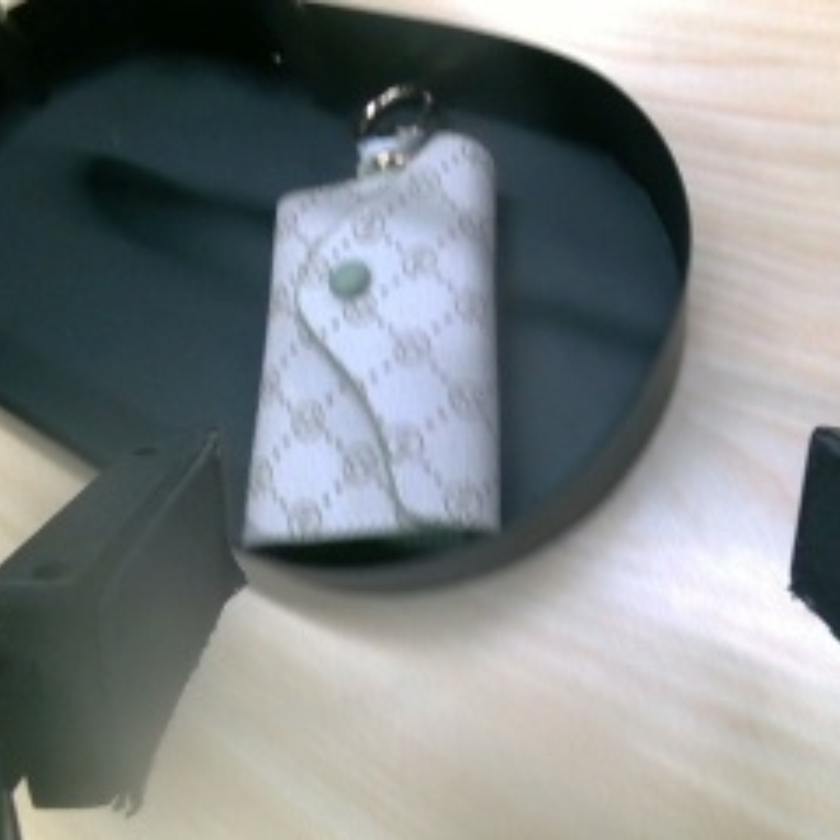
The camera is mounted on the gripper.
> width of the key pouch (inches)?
2.3 inches
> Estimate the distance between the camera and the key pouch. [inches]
7.0 inches
